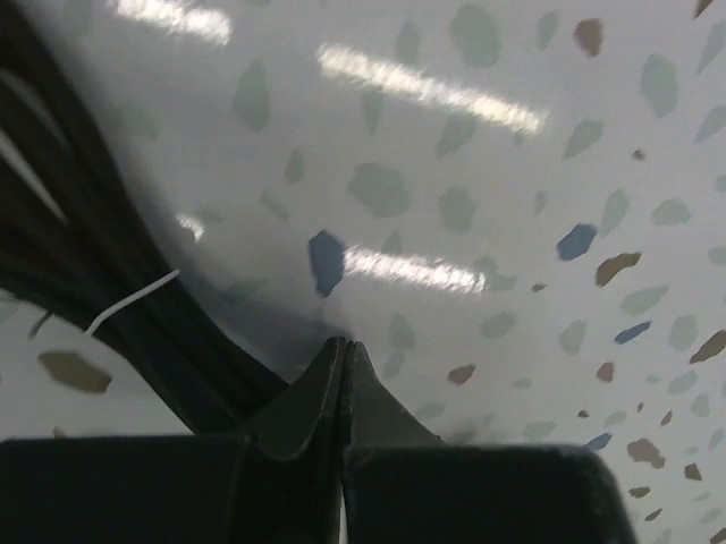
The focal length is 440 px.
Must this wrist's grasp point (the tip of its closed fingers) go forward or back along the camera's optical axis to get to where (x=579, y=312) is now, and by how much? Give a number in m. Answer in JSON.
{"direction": "forward", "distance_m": 0.021}

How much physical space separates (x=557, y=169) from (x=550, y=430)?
0.11 metres

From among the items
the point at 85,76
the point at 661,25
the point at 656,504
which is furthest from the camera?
the point at 656,504

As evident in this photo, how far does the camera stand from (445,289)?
15.3 cm

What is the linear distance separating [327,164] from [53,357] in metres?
0.10

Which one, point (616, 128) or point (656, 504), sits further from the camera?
point (656, 504)

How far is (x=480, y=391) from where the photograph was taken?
0.570ft

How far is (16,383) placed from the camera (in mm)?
133

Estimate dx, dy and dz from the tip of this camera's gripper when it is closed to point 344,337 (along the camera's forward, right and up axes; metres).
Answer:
(0.003, -0.001, 0.003)

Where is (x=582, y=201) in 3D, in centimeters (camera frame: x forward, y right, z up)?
(15.1, 7.3, 2.6)

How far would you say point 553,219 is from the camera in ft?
0.50

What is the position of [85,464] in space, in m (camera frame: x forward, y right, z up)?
(0.032, -0.021, -0.014)

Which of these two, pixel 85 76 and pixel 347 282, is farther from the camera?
pixel 347 282

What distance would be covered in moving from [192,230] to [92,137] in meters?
0.03

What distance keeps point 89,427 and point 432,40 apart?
0.16 meters

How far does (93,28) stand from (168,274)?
0.210 feet

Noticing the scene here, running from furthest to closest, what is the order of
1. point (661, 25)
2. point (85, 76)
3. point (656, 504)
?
point (656, 504) > point (661, 25) > point (85, 76)

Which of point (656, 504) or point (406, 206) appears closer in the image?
point (406, 206)

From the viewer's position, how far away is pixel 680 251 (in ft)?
0.55

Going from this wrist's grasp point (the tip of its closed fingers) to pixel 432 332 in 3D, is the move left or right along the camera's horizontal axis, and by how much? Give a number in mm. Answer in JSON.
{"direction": "right", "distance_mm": 30}

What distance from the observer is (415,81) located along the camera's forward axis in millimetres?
125

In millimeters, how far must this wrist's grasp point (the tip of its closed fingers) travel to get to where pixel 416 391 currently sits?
37

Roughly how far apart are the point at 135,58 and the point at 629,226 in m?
0.16

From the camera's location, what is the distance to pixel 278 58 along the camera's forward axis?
115 mm

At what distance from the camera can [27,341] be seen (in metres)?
0.13

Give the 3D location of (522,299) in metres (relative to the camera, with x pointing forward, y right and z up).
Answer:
(0.161, 0.056, -0.009)

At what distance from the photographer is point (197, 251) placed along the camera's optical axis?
13.0 centimetres
